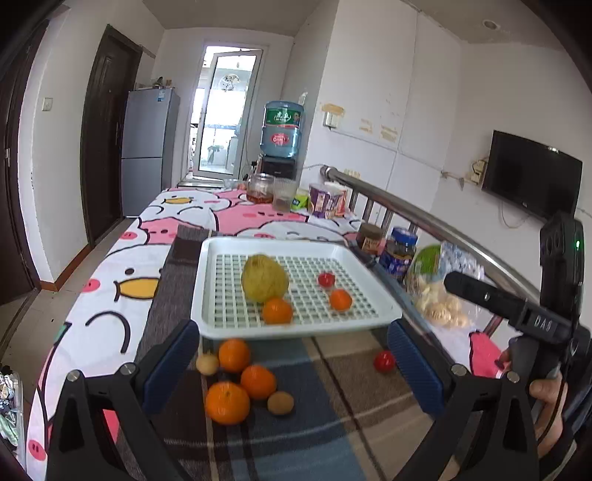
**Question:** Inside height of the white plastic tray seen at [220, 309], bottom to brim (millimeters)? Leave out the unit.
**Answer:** 27

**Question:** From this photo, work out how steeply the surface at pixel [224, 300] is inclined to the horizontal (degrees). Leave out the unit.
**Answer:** 1

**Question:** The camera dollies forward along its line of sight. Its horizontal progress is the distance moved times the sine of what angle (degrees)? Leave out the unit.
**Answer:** 66

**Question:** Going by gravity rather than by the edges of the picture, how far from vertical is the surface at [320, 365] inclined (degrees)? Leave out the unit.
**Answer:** 90

